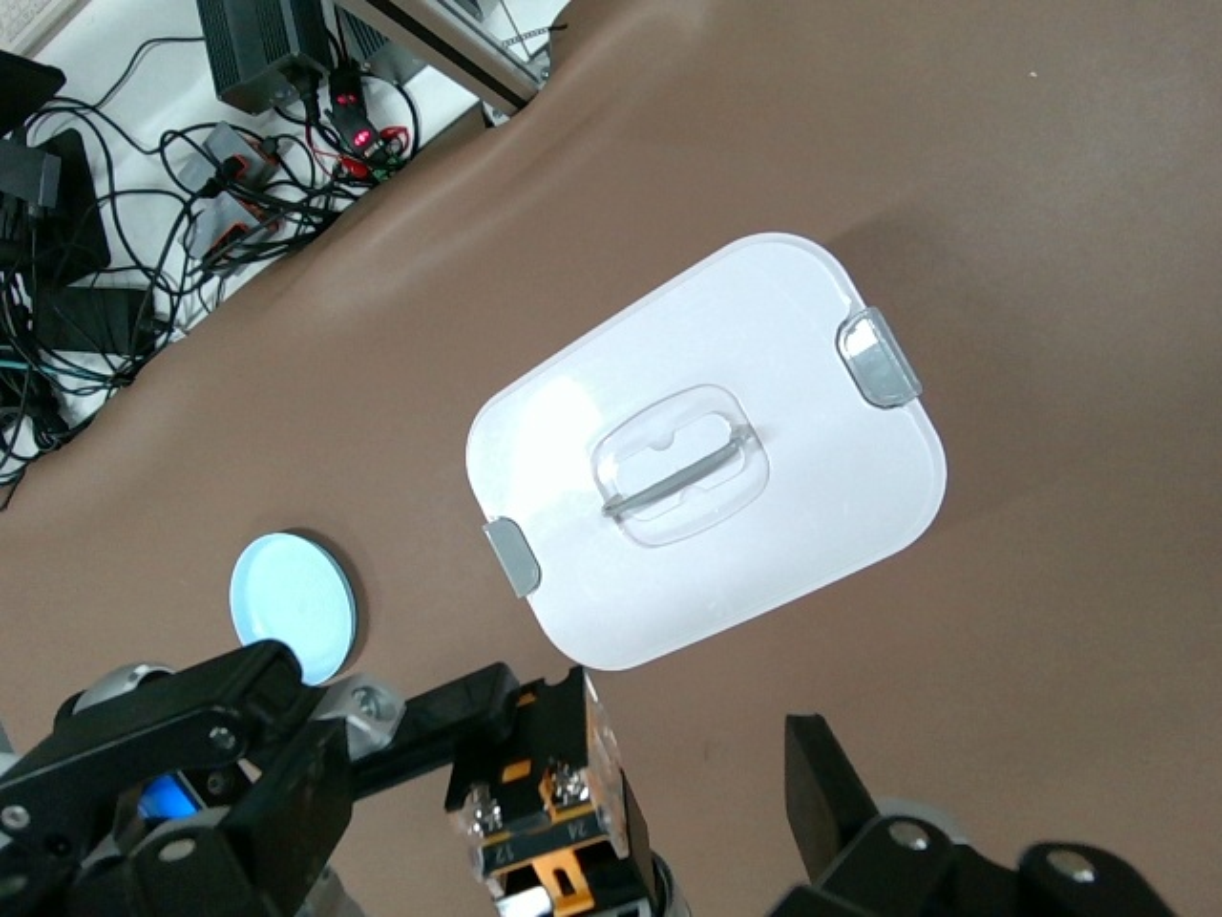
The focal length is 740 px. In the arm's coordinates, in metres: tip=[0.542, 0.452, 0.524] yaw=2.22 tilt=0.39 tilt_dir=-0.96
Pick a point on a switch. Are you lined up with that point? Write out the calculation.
Switch: at (552, 814)
Going straight down, the gripper lands at: (566, 730)
Offset right in the image ≈ 0.014 m
Offset up in the image ≈ 0.003 m
Image right, in the arm's axes = (cos(yaw), sin(yaw)) = (cos(2.22), sin(2.22)) = (-0.605, 0.797)
Image up, in the arm's axes = (-sin(yaw), cos(yaw)) = (-0.797, -0.605)
Move = offset right × image right + offset up × image up = 0.014 × (-0.605, 0.797) + 0.003 × (-0.797, -0.605) = (-0.011, 0.009) m
Goal = tip + move = (0.542, 0.452) + (-0.011, 0.009) = (0.531, 0.461) m
Distance to move = √((-0.011)² + 0.009²) = 0.014 m
Lined up (within 0.02 m)? 0.014 < 0.02, so yes
